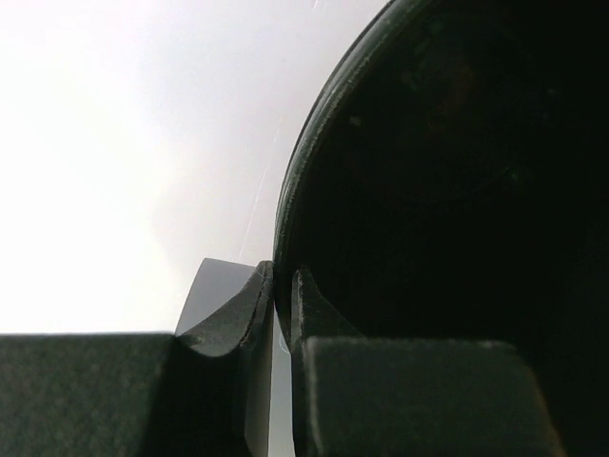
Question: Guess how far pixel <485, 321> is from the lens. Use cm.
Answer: 21.5 cm

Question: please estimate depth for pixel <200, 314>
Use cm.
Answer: 33.5 cm

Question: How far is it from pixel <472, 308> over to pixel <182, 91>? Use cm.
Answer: 49.2 cm

